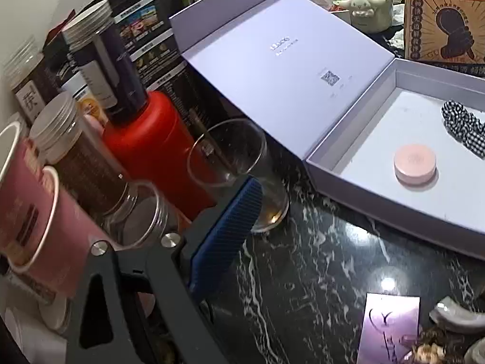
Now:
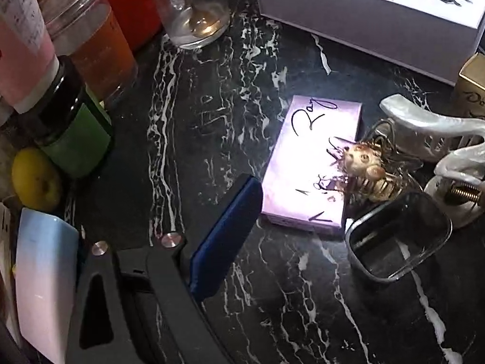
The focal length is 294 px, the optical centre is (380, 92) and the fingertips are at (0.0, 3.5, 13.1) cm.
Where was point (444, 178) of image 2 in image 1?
[475, 363]
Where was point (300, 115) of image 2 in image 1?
[374, 313]
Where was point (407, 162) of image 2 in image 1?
[455, 340]
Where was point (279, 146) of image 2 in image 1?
[364, 337]
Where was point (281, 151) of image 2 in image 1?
[366, 340]
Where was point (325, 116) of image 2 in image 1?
[393, 313]
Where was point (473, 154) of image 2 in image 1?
out of view
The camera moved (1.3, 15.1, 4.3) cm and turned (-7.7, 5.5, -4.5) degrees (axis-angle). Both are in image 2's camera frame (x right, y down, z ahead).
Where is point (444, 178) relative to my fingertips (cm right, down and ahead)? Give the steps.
In image 1: (475, 363)
Lens distortion: too large to triangulate
Estimated depth: about 14.2 cm
Right of the camera: about 3.3 cm
Down from the camera: about 4.4 cm
Offset = (right, down, depth) - fingertips = (3.3, 4.4, 14.2) - (0.0, 3.5, 13.1) = (3.3, 0.9, 1.1) cm
Between the fingers? maybe
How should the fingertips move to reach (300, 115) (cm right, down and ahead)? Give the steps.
In image 1: (374, 313)
Lens distortion: too large to triangulate
Estimated depth: about 18.9 cm
Right of the camera: about -5.3 cm
Down from the camera: about 1.5 cm
Offset = (right, down, depth) - fingertips = (-5.3, 1.5, 18.9) - (0.0, 3.5, 13.1) = (-5.3, -2.0, 5.8) cm
Between the fingers? no
